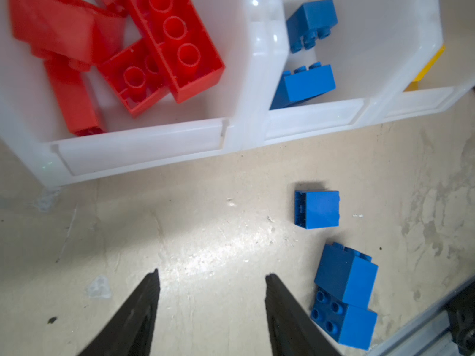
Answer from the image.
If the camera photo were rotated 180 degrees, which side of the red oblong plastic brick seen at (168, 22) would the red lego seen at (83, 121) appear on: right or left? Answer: right
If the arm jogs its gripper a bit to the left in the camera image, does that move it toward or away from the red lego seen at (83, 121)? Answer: toward
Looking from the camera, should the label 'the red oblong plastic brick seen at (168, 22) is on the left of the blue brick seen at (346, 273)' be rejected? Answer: no
